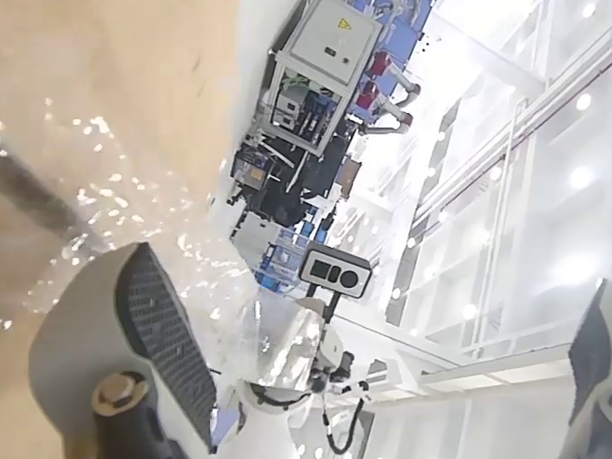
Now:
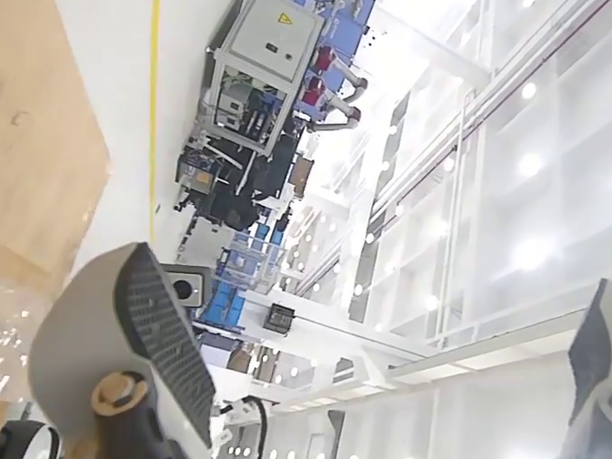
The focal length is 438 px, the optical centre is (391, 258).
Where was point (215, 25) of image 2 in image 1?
[278, 28]
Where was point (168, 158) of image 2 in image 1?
[225, 153]
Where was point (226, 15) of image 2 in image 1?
[289, 18]
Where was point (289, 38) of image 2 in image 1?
[348, 43]
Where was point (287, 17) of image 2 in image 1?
[347, 22]
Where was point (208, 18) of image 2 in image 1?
[272, 22]
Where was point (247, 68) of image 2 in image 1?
[306, 71]
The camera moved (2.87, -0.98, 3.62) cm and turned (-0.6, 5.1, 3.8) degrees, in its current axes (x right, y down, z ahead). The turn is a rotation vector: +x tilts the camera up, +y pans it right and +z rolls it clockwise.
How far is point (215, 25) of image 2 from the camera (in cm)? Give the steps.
Match in image 1: (278, 28)
Lens distortion: small
Corrected for the turn = (278, 28) rotated by (0.6, -5.1, -3.8) degrees = (219, 25)
Parallax in x = 219 - 215 = 4 px, too small to triangulate
Depth ≈ 396.5 cm
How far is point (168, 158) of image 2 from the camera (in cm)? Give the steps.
Match in image 1: (225, 153)
Lens distortion: small
Corrected for the turn = (225, 153) rotated by (0.6, -5.1, -3.8) degrees = (171, 157)
Parallax in x = 171 - 168 = 3 px, too small to triangulate
Depth ≈ 425.6 cm
